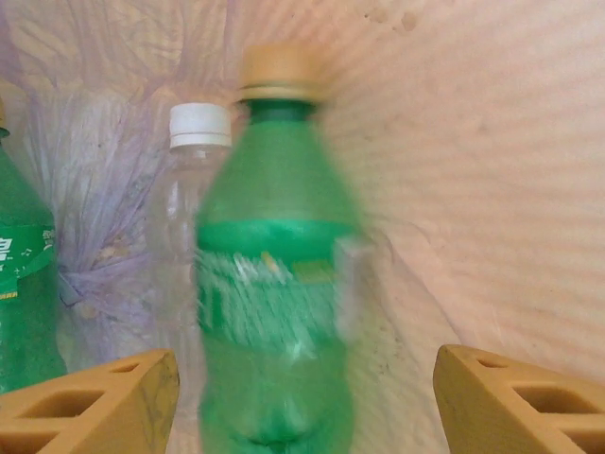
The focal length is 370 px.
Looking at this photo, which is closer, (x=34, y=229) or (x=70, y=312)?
(x=34, y=229)

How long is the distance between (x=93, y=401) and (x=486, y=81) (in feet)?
0.349

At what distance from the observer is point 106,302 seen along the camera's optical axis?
211 millimetres

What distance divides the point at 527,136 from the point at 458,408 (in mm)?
60

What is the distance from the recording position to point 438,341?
0.115 meters

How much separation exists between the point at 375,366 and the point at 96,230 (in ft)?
0.537

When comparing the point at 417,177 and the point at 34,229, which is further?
the point at 34,229

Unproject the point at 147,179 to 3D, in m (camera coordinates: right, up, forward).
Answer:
(-0.085, 0.027, 0.210)

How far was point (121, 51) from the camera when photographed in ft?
0.509

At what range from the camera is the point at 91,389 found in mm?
71

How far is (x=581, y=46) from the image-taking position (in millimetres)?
65

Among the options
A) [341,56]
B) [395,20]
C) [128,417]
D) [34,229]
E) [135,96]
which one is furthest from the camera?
[135,96]

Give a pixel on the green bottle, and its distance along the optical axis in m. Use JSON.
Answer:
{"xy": [274, 311], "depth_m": 0.103}

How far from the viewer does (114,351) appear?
21.6cm

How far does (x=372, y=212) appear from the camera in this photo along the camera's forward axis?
5.34 inches

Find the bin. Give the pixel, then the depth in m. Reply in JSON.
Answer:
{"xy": [492, 189], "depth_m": 0.090}

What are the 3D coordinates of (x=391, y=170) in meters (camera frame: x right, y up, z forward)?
(0.031, 0.019, 0.122)

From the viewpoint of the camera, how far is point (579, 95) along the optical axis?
6.7cm

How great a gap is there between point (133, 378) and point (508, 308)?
0.087 meters
